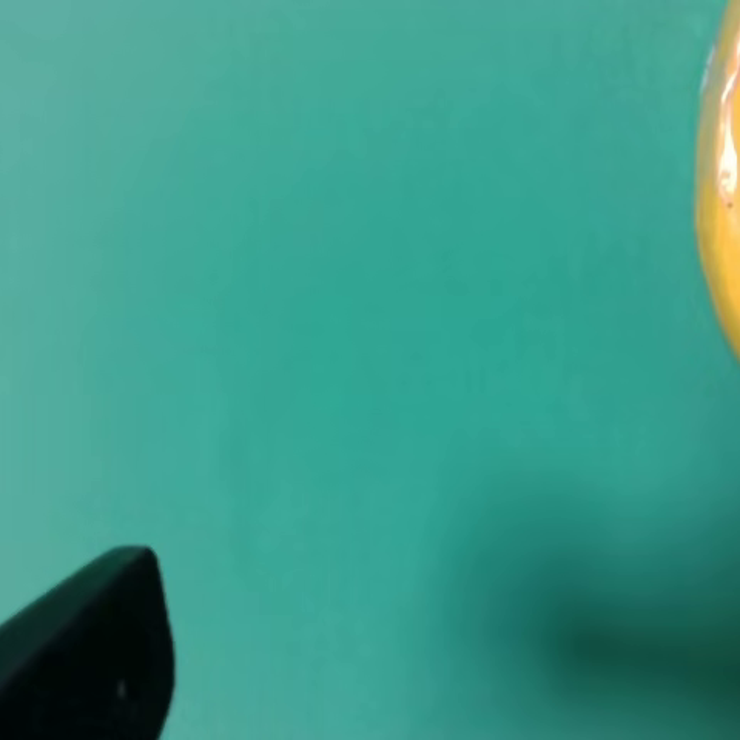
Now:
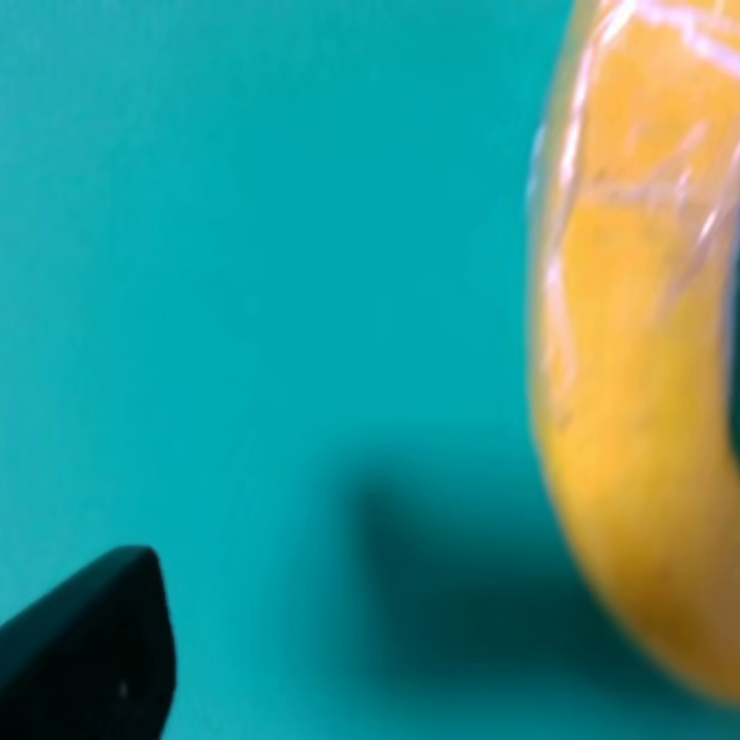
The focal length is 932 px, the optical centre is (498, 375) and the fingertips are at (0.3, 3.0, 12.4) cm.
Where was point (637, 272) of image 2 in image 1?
out of view
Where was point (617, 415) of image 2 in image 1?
out of view
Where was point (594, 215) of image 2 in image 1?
out of view
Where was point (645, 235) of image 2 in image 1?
out of view
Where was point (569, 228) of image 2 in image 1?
[737, 91]
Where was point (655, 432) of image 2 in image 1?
out of view
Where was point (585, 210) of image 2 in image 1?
out of view
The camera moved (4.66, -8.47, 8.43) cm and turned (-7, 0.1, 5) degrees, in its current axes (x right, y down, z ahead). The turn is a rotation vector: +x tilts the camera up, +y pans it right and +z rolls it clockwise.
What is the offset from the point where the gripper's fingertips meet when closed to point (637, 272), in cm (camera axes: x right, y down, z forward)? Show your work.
In image 1: out of view, so can't triangulate
Depth ~ 15.5 cm
Right of the camera = (x - centre x) * depth / focal length = (637 - 498) * 15.5 / 932 = 2.3 cm
Down from the camera = (y - centre y) * depth / focal length = (272 - 375) * 15.5 / 932 = -1.7 cm
Offset = (right, down, depth) - fingertips = (2.3, -1.7, 15.5) - (0.3, 3.0, 12.4) = (2.0, -4.7, 3.1) cm
Would the fingertips close on that exact spot? no
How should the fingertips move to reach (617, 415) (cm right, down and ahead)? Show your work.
In image 1: out of view, so can't triangulate
Depth ~ 16.1 cm
Right of the camera = (x - centre x) * depth / focal length = (617 - 498) * 16.1 / 932 = 2.1 cm
Down from the camera = (y - centre y) * depth / focal length = (415 - 375) * 16.1 / 932 = 0.7 cm
Offset = (right, down, depth) - fingertips = (2.1, 0.7, 16.1) - (0.3, 3.0, 12.4) = (1.8, -2.3, 3.7) cm
Would the fingertips close on that exact spot? no
